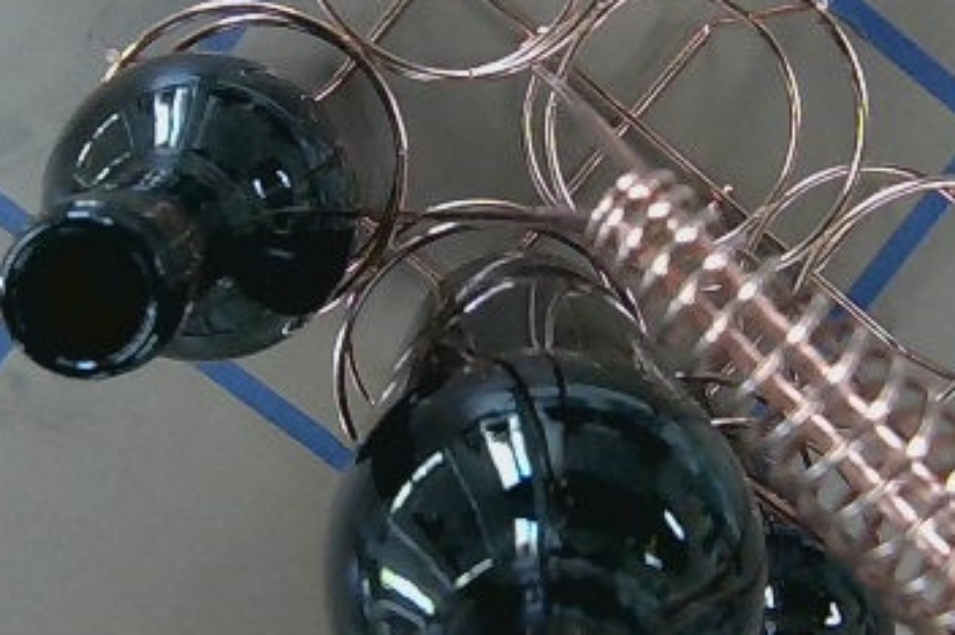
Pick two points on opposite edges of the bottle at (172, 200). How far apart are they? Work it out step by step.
Actual size: about 6.9 cm
Opposite edges: (151, 57), (195, 358)
Size in pixels = sqrt((195 - 151)^2 + (358 - 57)^2) = 304 px
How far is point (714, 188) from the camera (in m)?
0.45
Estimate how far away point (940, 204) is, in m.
0.46
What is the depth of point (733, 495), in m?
0.20
